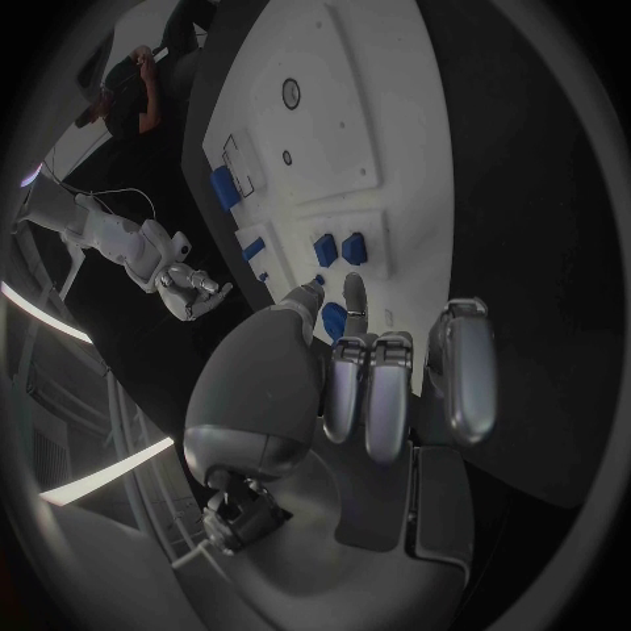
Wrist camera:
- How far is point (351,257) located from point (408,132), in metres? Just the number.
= 0.086
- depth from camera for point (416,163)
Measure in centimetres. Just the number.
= 8.7
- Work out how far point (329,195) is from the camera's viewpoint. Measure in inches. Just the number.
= 5.6
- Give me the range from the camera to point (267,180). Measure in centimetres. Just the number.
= 20.1
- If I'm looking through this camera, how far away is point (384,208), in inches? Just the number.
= 4.8
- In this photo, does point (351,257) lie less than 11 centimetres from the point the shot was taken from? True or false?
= False
